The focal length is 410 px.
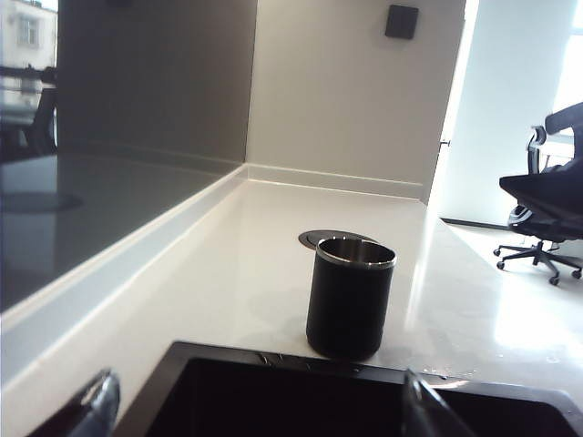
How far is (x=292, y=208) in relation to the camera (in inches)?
42.50

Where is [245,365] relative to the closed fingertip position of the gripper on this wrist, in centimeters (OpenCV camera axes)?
(-4.3, 10.3, 30.4)

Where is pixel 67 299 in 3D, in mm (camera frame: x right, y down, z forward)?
(-234, 80, 421)

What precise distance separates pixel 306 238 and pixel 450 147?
11.290 ft

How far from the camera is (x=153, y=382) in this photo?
14.27 inches

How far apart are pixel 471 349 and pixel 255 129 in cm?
98.7

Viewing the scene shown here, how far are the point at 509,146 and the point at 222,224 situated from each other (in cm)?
372.9

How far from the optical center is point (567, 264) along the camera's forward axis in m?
3.236

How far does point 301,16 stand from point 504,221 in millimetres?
3531

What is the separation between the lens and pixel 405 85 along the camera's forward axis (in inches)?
49.82

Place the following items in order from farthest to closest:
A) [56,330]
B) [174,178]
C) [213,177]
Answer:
1. [213,177]
2. [174,178]
3. [56,330]

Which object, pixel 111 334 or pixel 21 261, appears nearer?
pixel 21 261

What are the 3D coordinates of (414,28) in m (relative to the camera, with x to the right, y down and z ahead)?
(0.337, -0.562, 1.222)

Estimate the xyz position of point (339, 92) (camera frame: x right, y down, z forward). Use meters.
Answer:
(0.122, -0.391, 1.268)

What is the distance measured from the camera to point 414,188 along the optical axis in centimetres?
135.4

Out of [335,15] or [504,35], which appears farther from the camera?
[504,35]

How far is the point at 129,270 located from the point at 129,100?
0.225 meters

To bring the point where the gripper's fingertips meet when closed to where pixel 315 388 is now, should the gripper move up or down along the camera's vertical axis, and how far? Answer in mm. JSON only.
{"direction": "down", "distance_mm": 123}

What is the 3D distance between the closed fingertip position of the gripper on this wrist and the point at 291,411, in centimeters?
32.8

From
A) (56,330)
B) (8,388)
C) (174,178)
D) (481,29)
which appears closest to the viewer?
(8,388)

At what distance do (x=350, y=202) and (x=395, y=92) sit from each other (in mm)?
370

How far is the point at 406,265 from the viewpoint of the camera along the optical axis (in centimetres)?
74.7

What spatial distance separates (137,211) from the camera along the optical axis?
60.2 centimetres

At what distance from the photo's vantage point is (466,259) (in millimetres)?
814

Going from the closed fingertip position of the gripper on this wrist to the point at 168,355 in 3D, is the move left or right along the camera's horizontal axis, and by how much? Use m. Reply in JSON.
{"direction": "left", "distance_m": 0.117}

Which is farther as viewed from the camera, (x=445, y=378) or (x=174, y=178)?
(x=174, y=178)

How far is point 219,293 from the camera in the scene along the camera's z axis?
55.5 centimetres
